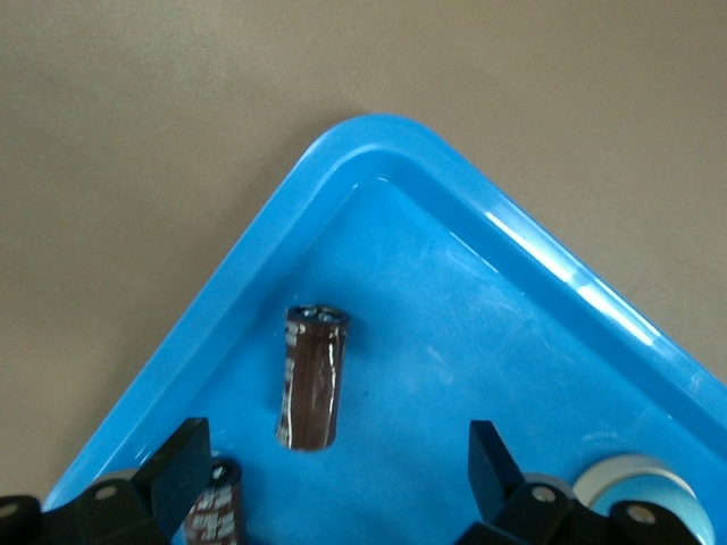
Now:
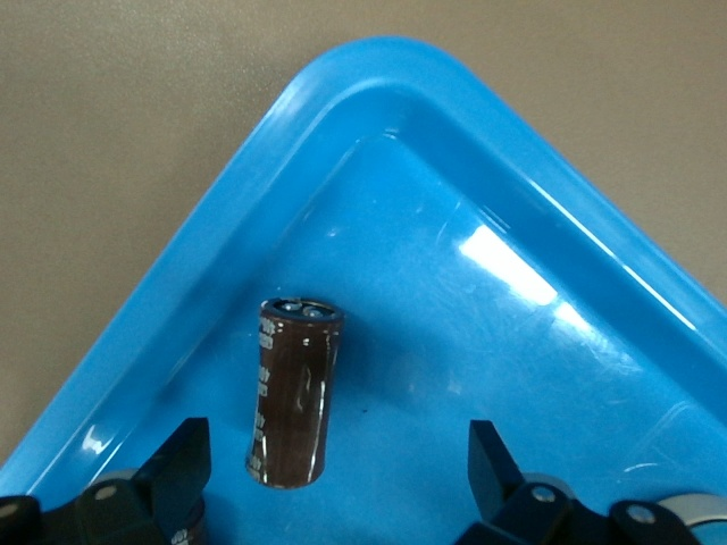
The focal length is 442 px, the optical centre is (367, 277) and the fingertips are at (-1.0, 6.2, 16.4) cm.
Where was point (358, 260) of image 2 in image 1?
[360, 273]
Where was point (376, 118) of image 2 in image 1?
[372, 168]
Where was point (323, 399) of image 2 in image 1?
[335, 384]
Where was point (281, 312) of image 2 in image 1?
[301, 317]
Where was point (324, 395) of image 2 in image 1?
[335, 381]
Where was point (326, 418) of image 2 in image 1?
[337, 398]
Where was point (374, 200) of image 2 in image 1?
[371, 228]
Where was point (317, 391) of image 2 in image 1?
[329, 378]
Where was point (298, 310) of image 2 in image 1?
[314, 316]
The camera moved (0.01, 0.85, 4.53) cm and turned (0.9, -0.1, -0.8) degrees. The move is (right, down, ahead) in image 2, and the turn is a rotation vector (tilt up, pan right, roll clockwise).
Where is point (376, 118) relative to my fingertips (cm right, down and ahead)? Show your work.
Match in image 1: (372, 168)
Lens distortion: small
Corrected for the turn = (372, 168) rotated by (-0.9, 0.1, 0.8) degrees = (374, 175)
Shift in y = 175 - 118 = 57 px
Pixels from centre = 175 - 277 = -102 px
Depth = (focal length · move down - pixels from centre · move ahead) / shift = (442 · 0.85 - (-102) · 4.53) / 57 = (375.7 - (-462.06)) / 57 = 837.76 / 57 = 14.7 cm
Right of the camera = (x - centre x) · depth / focal length = (376 - 367) · 14.7 / 442 = 0.3 cm
Down from the camera = (y - centre y) · depth / focal length = (118 - 277) · 14.7 / 442 = -5.3 cm
Offset = (right, down, depth) - fingertips = (0.3, -5.3, 14.7) - (-1.0, 6.2, 16.4) = (1.3, -11.5, -1.7) cm
Would the fingertips close on that exact spot? no
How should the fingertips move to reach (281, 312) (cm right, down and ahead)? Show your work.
Match in image 1: (301, 317)
Lens distortion: small
Corrected for the turn = (301, 317) rotated by (-0.9, 0.1, 0.8) degrees = (301, 323)
Shift in x = 301 - 281 = 20 px
Pixels from centre = 301 - 367 = -66 px
Depth = (focal length · move right - pixels from centre · move ahead) / shift = (442 · 0.01 - (-66) · 4.53) / 20 = (4.42 - (-298.98)) / 20 = 303.4 / 20 = 15.2 cm
Right of the camera = (x - centre x) · depth / focal length = (281 - 367) · 15.2 / 442 = -3.0 cm
Down from the camera = (y - centre y) · depth / focal length = (312 - 277) · 15.2 / 442 = 1.2 cm
Offset = (right, down, depth) - fingertips = (-3.0, 1.2, 15.2) - (-1.0, 6.2, 16.4) = (-2.0, -5.0, -1.2) cm
Would the fingertips close on that exact spot? no
